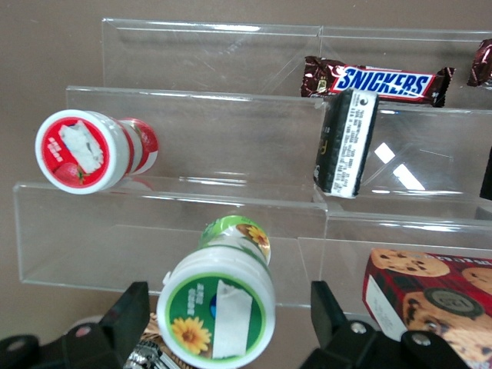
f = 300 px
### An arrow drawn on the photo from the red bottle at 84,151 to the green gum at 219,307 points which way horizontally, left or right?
right

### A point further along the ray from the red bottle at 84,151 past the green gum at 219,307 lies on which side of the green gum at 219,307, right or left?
right

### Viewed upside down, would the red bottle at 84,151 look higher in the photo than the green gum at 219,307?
no

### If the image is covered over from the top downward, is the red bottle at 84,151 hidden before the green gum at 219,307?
yes

